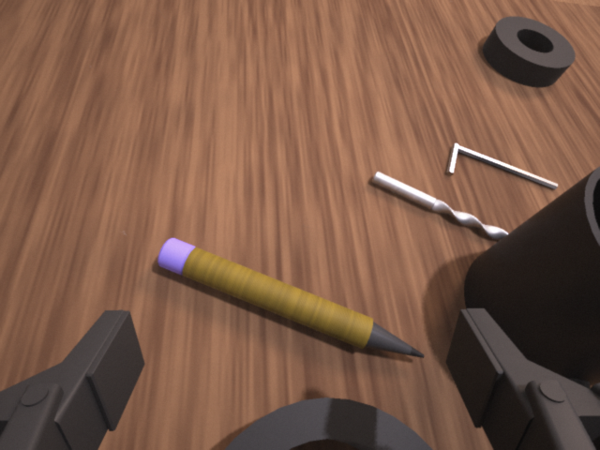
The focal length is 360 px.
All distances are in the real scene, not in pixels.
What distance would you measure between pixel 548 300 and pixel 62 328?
0.660 ft

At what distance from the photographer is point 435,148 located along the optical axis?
247 mm

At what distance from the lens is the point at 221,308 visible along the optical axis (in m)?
0.171

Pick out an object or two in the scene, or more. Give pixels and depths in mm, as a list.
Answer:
- marker (279,298): 163 mm
- hex key (495,164): 244 mm

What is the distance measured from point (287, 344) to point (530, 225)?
0.121 m

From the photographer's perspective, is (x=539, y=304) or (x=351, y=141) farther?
(x=351, y=141)

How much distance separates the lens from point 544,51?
313 mm

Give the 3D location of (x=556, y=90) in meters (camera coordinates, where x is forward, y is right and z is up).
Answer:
(0.304, 0.216, 0.113)

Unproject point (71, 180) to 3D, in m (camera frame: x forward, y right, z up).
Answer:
(0.193, -0.122, 0.024)

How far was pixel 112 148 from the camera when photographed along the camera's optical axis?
0.680ft

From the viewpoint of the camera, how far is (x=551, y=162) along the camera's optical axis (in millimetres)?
257

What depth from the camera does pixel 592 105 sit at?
30.1 centimetres

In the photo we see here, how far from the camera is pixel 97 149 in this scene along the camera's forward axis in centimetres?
20.5

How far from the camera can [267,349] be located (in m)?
0.165

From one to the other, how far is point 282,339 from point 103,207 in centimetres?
11.5

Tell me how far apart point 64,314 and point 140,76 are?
6.29 inches

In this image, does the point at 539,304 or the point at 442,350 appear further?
the point at 442,350

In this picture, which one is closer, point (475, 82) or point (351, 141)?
point (351, 141)
